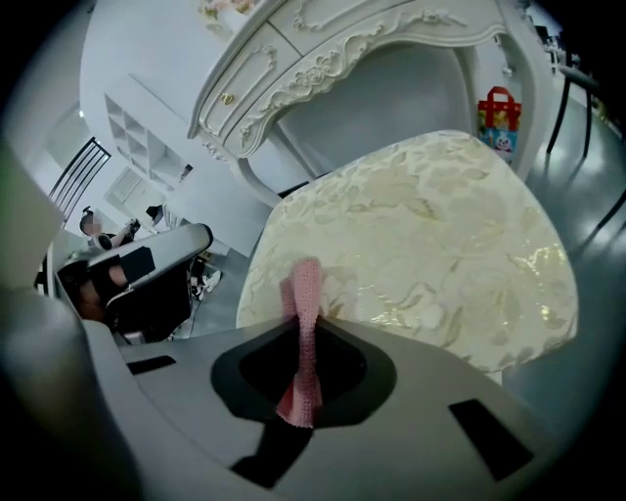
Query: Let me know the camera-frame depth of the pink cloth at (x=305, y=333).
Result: 3.6 in
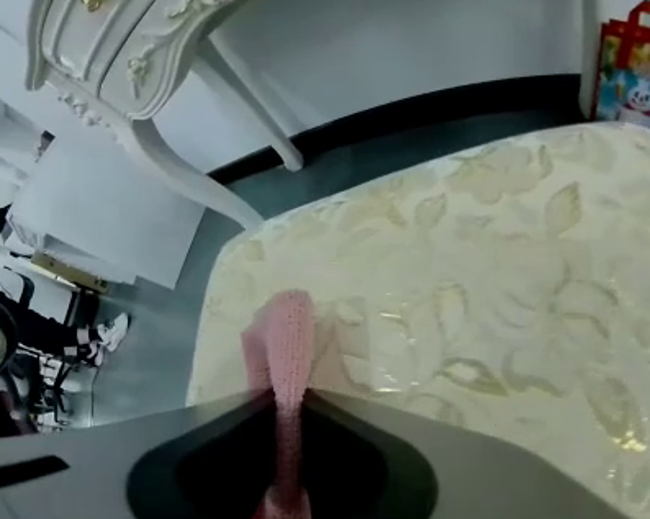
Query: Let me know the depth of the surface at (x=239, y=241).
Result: 7.2 in
